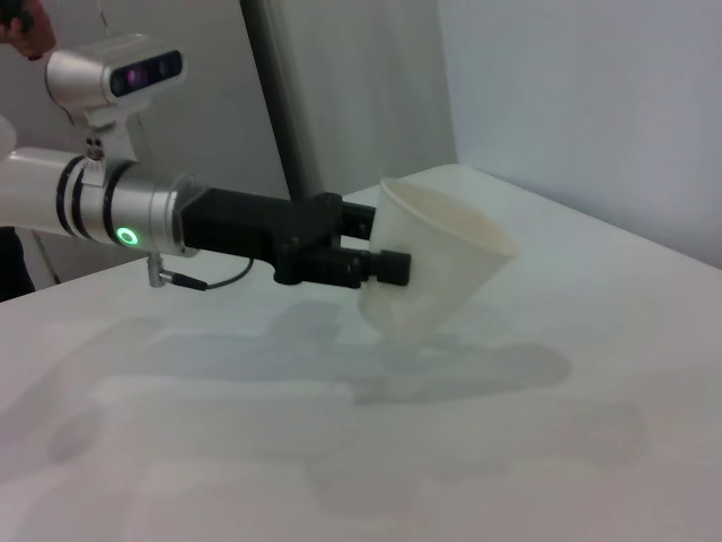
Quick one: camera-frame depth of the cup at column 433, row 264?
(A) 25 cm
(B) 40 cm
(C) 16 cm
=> B
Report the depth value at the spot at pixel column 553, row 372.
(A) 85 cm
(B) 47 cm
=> B
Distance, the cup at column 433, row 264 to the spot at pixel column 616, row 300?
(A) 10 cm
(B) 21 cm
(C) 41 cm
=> B
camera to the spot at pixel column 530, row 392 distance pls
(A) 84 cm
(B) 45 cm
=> B
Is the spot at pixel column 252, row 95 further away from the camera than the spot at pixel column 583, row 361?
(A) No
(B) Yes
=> B
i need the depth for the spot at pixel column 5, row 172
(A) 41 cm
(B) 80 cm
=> A
